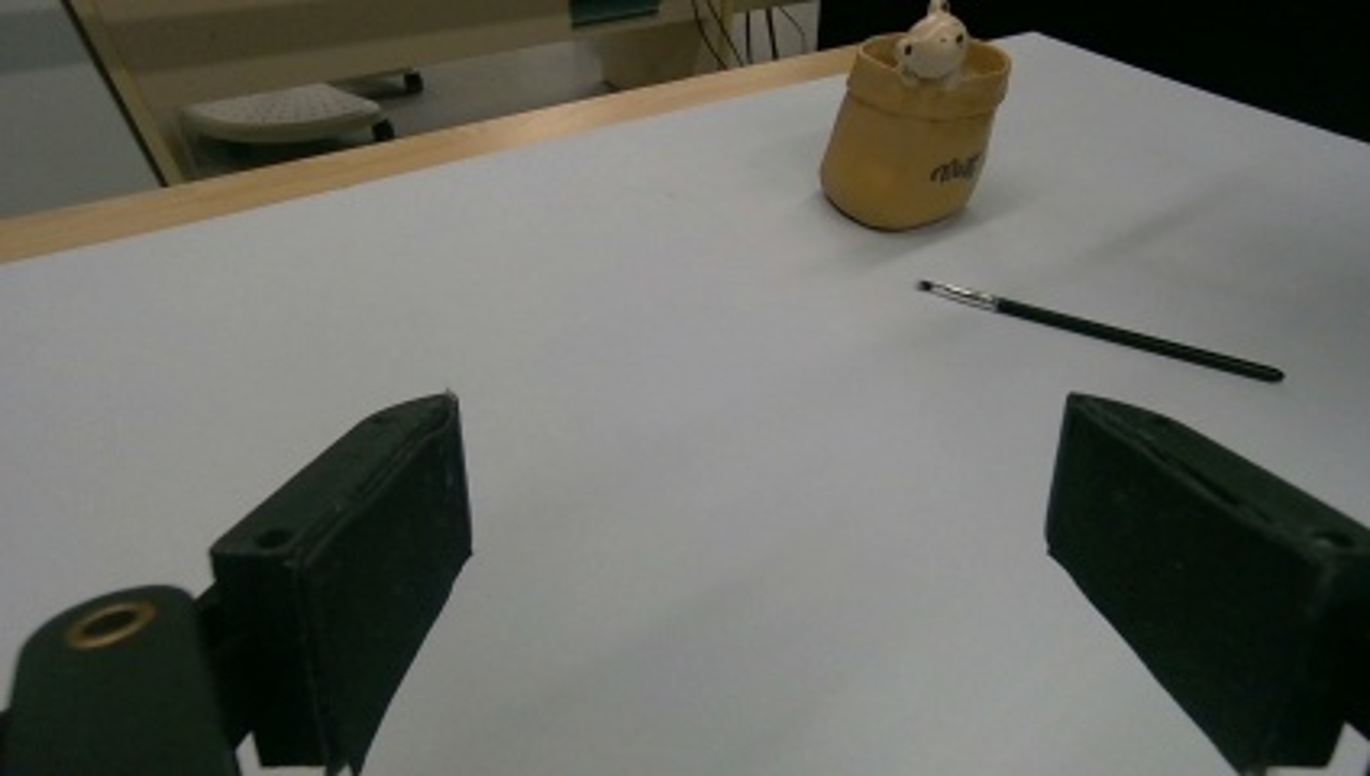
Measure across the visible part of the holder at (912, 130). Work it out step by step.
True size ≈ 7.4 cm
Opposite edges: (845, 94), (987, 139)
Size in the image = √((987 - 845)² + (139 - 94)²) = 149 px
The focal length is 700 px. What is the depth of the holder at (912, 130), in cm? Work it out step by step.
Distance = focal length × true size / size in the image = 700 × 7.4 / 149 = 34.8 cm
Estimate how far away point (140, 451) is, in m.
0.245
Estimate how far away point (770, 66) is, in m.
0.606
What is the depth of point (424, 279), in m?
0.327
